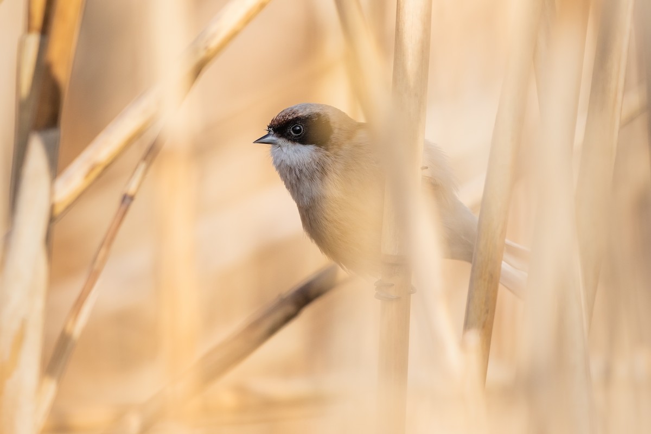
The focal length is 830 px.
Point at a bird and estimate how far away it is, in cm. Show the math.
Position in the image: (357, 191)
Opposite edges: (263, 136), (524, 280)
Apparent size = √((524 - 263)² + (280 - 136)²) = 298 px
Physical size ≈ 10.8 cm
Depth = focal length × physical size / apparent size = 830 × 10.8 / 298 = 30.1 cm
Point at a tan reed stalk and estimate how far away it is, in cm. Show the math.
Position in the image: (88, 290)
Opposite edges: (39, 428), (161, 134)
Apparent size = √((161 - 39)² + (428 - 134)²) = 318 px
Physical size ≈ 9.8 cm
Depth = focal length × physical size / apparent size = 830 × 9.8 / 318 = 25.6 cm
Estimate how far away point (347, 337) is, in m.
0.387
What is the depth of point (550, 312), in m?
0.212
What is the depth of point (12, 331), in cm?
23.3
